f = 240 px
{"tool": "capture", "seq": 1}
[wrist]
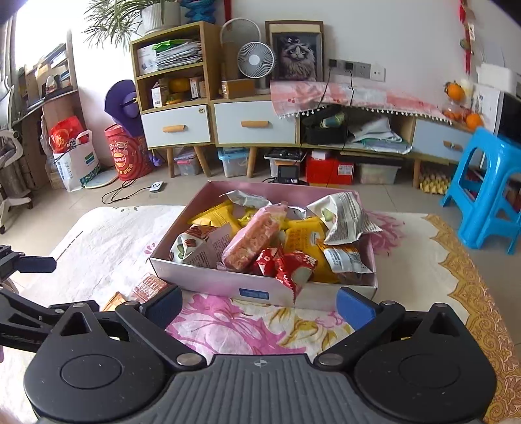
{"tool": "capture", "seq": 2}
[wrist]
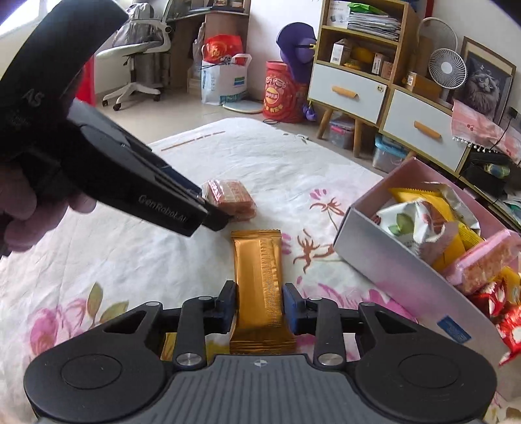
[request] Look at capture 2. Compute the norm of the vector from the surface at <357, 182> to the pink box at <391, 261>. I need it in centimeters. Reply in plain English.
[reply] ~16.7 cm
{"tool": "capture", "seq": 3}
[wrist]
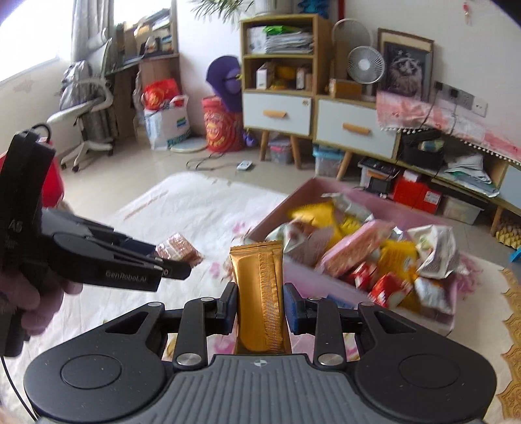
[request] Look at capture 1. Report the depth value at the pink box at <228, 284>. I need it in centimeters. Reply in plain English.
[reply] Approximately 25.0 cm.
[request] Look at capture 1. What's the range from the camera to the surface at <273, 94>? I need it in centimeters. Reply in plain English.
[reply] Its depth is about 92.4 cm.
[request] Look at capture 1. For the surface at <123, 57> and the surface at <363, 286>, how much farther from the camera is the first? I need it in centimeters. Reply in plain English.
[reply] It's 78.4 cm farther away.
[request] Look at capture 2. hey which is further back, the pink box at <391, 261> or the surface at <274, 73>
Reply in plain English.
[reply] The surface at <274, 73> is more distant.
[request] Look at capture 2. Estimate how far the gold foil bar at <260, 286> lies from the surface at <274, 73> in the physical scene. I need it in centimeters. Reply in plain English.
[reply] approx 134.8 cm
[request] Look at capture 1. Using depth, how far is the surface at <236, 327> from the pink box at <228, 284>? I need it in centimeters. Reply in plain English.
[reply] Somewhere around 4.7 cm.
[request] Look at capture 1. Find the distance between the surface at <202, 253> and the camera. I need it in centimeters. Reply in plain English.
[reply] It's 25.2 cm away.
